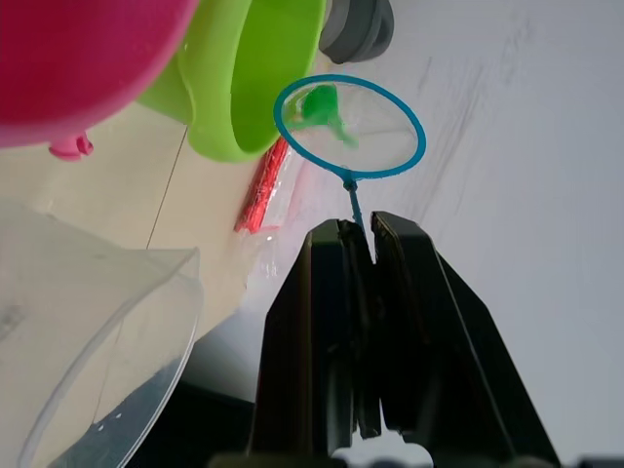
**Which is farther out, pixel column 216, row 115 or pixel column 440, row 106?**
Pixel column 440, row 106.

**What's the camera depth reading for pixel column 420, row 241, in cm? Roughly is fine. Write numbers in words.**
Seven centimetres.

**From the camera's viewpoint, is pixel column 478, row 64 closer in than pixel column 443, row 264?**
No.

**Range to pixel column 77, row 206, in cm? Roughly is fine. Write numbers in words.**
Twenty-three centimetres.

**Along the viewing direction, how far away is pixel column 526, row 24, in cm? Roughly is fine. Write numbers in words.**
Sixty-two centimetres.

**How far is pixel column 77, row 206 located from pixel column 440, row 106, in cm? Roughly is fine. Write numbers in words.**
Fifty-nine centimetres.

